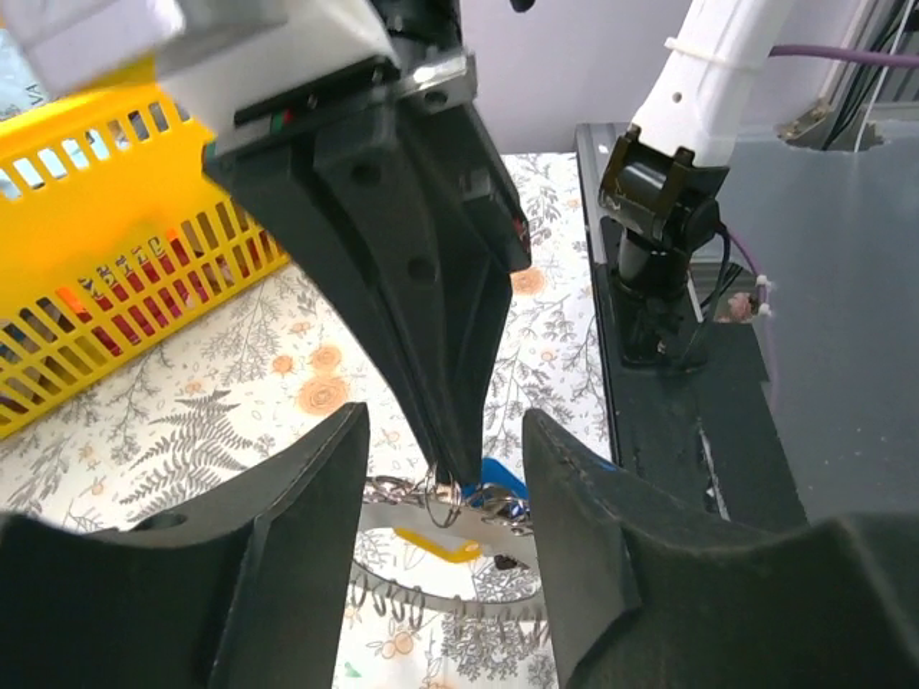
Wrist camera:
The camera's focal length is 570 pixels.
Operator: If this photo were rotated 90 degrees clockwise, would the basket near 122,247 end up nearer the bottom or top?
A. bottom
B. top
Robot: B
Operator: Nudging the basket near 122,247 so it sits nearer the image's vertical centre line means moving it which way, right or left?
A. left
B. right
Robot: B
